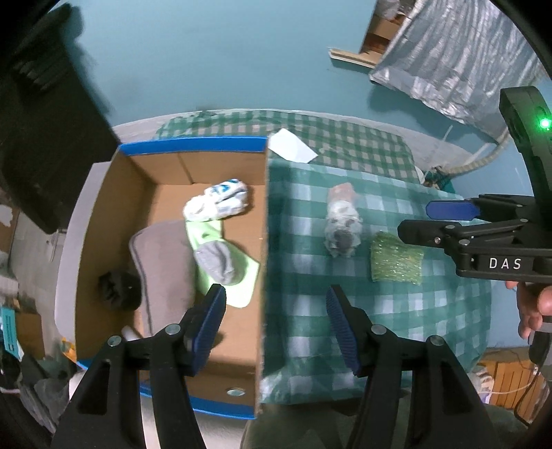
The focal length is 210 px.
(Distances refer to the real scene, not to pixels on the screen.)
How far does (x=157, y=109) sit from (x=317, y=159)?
2.412ft

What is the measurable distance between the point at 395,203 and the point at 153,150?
1.357 ft

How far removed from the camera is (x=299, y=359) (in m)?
0.25

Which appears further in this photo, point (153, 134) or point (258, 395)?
point (153, 134)

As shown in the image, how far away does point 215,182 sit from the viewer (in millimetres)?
327

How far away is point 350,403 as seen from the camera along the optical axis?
22.8 cm

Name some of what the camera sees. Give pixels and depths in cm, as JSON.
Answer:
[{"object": "light green cloth", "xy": [244, 279], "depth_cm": 28.1}, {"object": "grey folded towel", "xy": [162, 263], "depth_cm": 25.1}, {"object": "cardboard box", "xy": [166, 166], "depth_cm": 28.4}]

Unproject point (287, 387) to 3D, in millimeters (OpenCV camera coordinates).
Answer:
(18, 216, 237)

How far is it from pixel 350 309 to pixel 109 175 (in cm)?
31.6

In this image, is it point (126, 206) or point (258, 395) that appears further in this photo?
point (126, 206)

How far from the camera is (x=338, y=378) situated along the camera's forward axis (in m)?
0.24

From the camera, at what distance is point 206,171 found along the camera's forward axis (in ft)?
0.98

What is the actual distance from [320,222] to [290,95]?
0.66 m

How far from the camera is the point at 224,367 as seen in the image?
0.24 meters

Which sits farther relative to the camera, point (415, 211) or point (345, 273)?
point (415, 211)

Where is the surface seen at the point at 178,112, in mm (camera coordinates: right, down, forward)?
(-426, -531, 757)

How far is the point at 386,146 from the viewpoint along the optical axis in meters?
0.81

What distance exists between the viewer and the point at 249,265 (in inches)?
11.26
